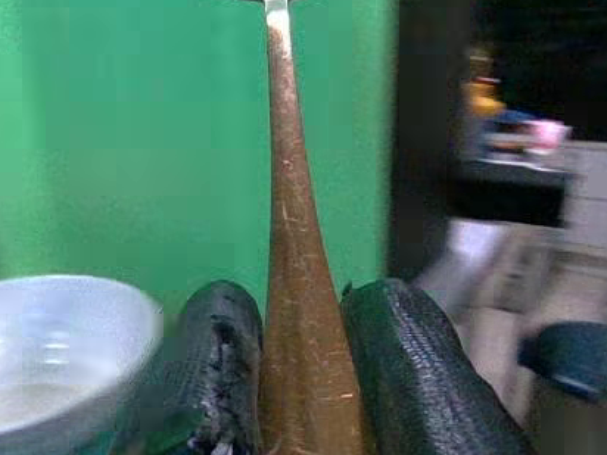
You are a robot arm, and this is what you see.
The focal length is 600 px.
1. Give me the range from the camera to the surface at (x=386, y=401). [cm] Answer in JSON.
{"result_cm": 7.1}
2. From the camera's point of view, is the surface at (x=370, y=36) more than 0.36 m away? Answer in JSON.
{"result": false}
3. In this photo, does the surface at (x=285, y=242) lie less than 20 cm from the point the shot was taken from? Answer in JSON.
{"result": true}
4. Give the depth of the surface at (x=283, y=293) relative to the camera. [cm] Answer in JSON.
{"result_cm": 9.2}
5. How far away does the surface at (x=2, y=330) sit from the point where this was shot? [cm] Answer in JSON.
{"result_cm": 33.9}
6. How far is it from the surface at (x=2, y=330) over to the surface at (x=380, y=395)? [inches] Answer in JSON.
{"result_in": 12.9}
